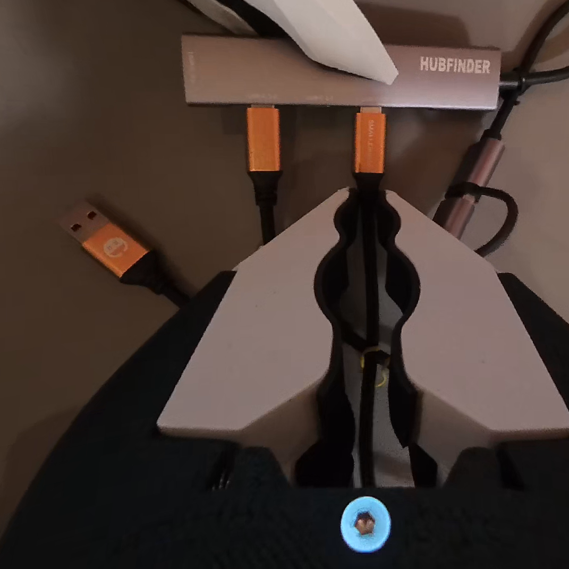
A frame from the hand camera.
**Camera distance of pixel (369, 450)?
1: 22.5 cm
2: 15.5 cm**
2

**Would you say pixel (401, 388) lies more than 4 cm from where the camera is?
1: No
2: Yes**
2

**What's the depth to pixel (320, 255)?
1: 3.1 cm
2: 5.6 cm
3: 18.2 cm
4: 10.1 cm**
4

**Where along the depth axis is pixel (185, 537), counting from the camera?
1: 5.7 cm
2: 3.6 cm
3: 9.0 cm
4: 2.3 cm**
1

**Estimate depth: pixel (534, 127).
1: 27.9 cm
2: 19.7 cm
3: 9.9 cm
4: 13.9 cm**
4

